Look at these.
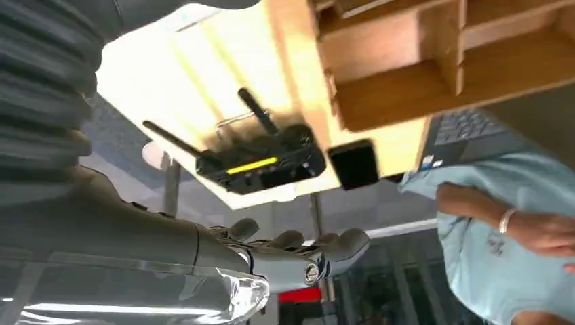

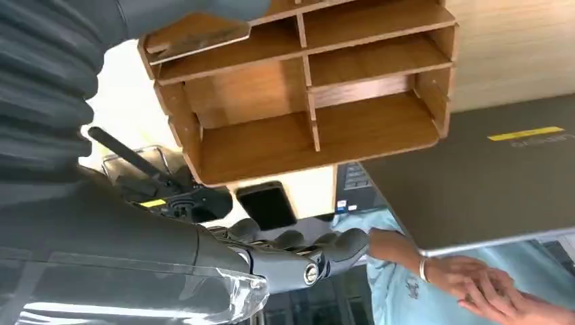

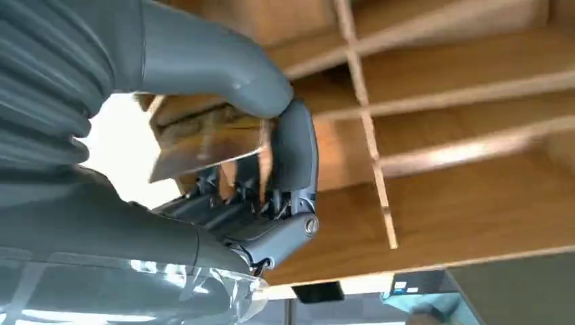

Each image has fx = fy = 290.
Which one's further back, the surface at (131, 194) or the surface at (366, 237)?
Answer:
surface at (131, 194)
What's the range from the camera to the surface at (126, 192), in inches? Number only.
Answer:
13.4
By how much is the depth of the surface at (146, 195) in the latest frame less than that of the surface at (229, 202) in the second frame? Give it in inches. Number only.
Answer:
5.3
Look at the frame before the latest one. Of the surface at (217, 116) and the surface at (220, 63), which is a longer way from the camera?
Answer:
surface at (217, 116)
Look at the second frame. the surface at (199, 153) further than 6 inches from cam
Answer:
yes
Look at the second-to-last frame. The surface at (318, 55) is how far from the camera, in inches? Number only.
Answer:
9.1
